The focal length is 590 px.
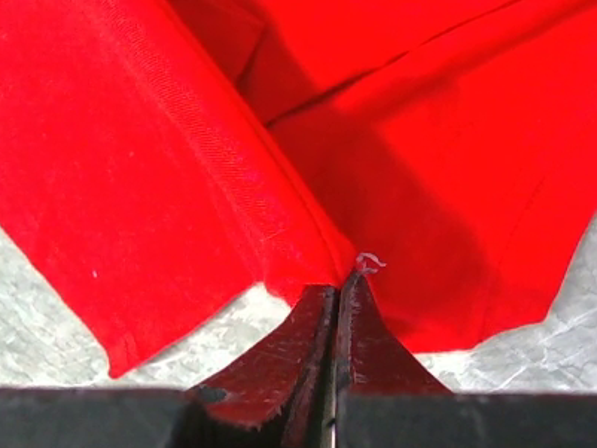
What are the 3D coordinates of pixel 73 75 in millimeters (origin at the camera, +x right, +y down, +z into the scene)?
(-87, -58, 237)

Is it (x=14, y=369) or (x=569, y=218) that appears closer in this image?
(x=569, y=218)

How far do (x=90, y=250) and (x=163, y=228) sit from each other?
0.140ft

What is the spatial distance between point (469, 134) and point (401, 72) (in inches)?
1.16

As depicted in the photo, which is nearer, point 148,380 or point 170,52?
point 170,52

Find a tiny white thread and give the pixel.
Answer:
[369, 261]

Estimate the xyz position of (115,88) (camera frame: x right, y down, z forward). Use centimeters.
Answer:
(-6.9, -5.2, 23.1)

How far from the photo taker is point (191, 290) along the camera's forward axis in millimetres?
253

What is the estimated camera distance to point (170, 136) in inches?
8.98

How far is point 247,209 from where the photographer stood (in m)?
0.17

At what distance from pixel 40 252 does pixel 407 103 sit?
18.7cm

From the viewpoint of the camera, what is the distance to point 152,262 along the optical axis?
256mm

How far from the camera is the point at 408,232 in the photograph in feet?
0.66

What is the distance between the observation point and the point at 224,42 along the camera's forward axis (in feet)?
0.66

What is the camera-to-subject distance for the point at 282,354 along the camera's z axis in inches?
3.69

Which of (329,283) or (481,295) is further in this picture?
(481,295)

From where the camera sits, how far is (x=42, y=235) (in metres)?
0.28

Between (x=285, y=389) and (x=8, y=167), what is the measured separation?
0.23m
